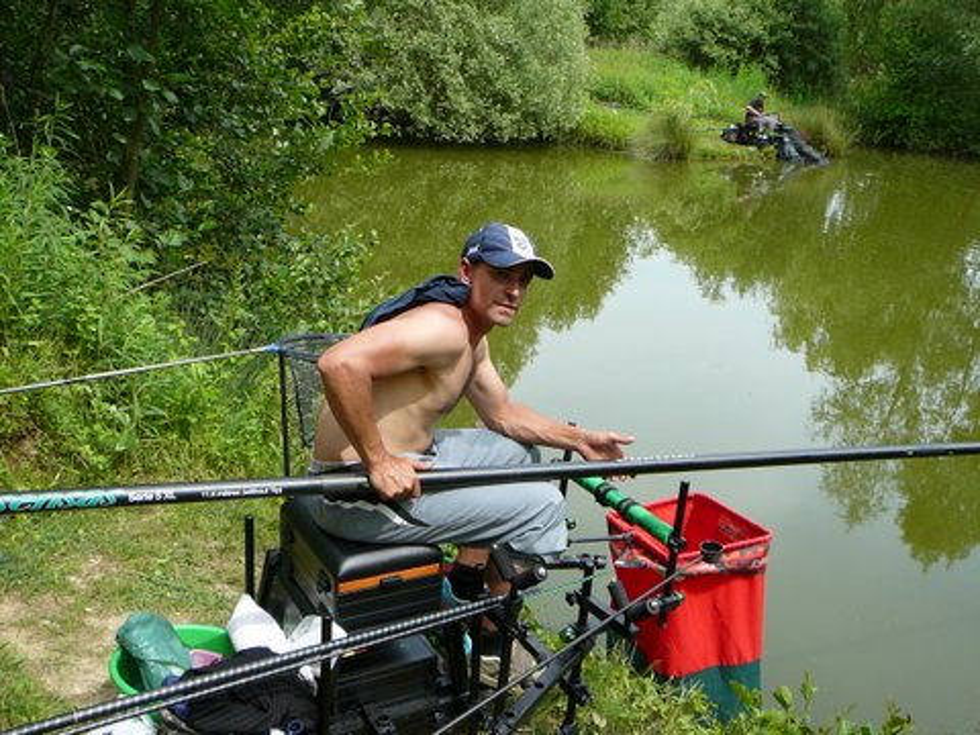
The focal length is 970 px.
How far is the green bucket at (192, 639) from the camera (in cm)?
273.8
